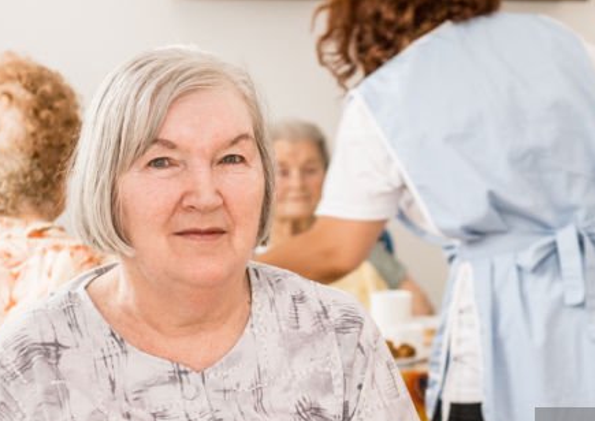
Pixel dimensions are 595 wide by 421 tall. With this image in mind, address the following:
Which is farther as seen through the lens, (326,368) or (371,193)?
(371,193)

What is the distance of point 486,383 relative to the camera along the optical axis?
8.15ft

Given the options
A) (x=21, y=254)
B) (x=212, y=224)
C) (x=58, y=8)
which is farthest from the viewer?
(x=58, y=8)

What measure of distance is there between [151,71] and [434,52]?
39.3 inches

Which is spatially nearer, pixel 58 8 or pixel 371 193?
pixel 371 193

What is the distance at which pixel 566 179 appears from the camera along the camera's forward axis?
98.7 inches

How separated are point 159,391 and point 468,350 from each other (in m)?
1.06

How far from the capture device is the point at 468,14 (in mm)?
2565

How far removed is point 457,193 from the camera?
98.3 inches

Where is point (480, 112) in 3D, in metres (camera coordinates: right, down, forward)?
(0.29, -0.16, 2.48)

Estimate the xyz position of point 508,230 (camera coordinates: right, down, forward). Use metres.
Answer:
(0.34, 0.03, 2.54)

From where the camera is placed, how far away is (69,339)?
1.57 m

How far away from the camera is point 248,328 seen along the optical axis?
161 centimetres

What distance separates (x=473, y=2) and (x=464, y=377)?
616mm

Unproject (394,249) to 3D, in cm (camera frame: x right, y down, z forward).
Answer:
(27, 11, 436)

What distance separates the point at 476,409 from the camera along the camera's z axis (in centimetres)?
252

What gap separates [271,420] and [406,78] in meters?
1.06

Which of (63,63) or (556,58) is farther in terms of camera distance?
(63,63)

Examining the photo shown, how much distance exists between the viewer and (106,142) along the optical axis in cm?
159

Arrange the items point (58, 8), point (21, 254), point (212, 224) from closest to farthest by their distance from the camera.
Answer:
point (212, 224), point (21, 254), point (58, 8)

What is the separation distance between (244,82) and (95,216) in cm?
21

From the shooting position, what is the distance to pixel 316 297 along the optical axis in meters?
1.67

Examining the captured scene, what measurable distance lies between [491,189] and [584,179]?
6.3 inches
